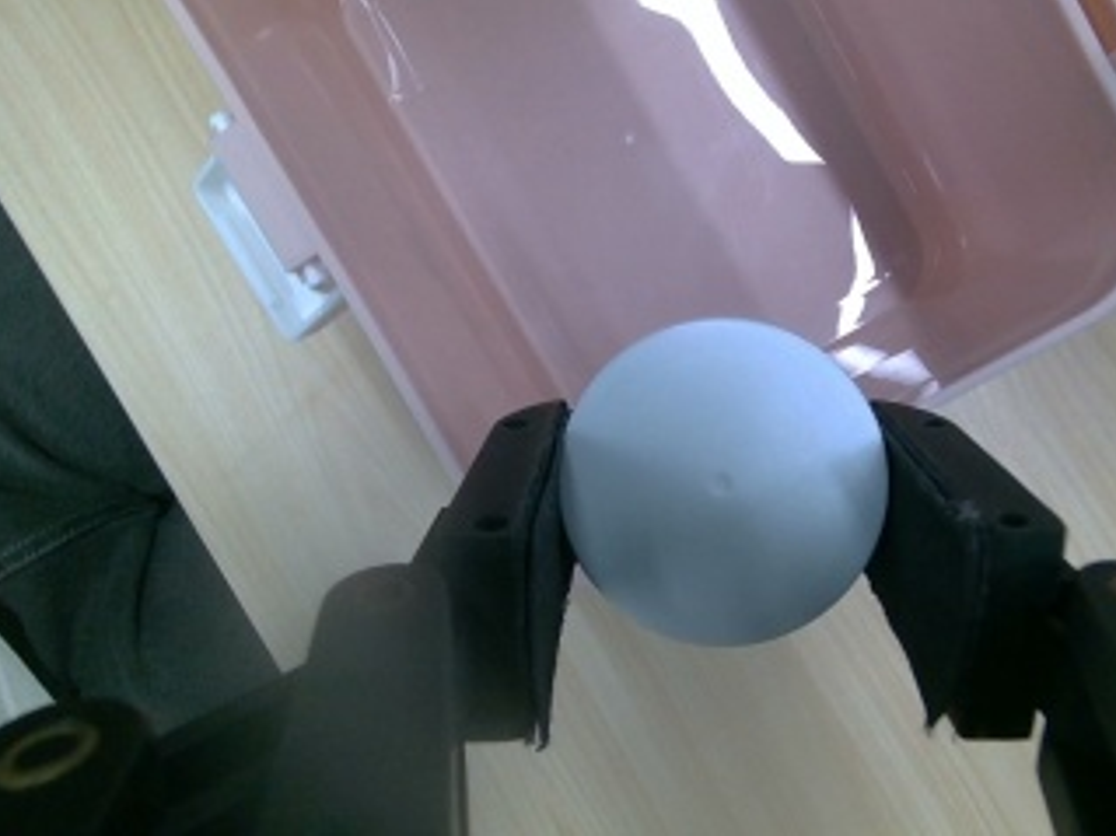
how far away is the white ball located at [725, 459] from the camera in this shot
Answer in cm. 8.9 cm.
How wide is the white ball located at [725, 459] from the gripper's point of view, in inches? 1.5 in.
